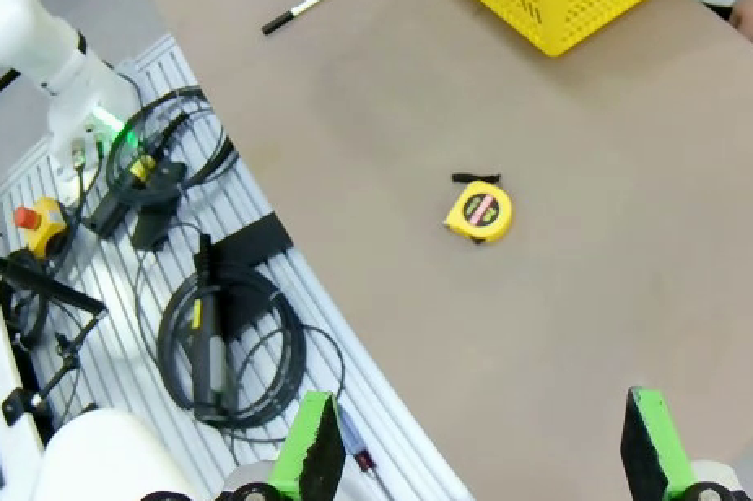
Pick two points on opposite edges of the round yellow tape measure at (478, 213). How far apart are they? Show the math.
Real size ≈ 7.1 cm
Endpoints: (478, 176), (478, 241)
Size in the image = 241 − 176 = 65 px
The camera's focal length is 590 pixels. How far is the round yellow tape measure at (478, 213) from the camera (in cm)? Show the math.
Depth = focal length × real size / size in the image = 590 × 7.1 / 65 = 64.4 cm
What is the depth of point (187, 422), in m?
0.80
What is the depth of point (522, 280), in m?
0.60
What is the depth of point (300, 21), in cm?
84.0
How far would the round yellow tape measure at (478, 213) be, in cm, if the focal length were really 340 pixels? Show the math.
Depth = focal length × real size / size in the image = 340 × 7.1 / 65 = 37.1 cm
